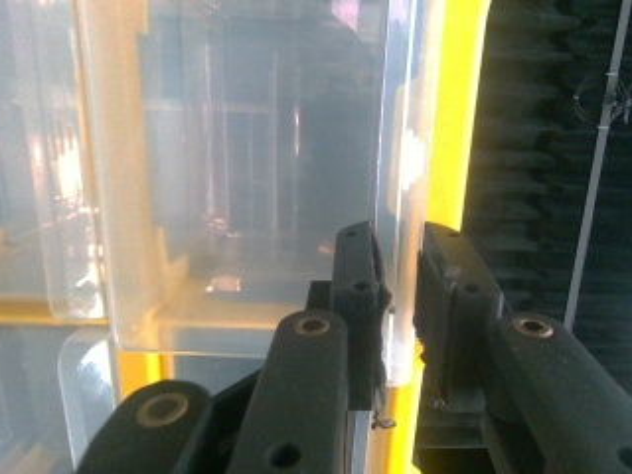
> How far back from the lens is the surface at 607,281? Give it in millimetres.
I'd estimate 1977 millimetres.
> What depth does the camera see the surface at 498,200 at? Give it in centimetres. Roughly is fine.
181 centimetres from the camera.
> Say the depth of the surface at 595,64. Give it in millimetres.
Approximately 1645 millimetres.
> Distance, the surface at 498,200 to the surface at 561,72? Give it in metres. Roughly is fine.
Roughly 0.57 metres.
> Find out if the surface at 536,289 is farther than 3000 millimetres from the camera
No
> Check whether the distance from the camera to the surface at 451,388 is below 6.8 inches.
Yes
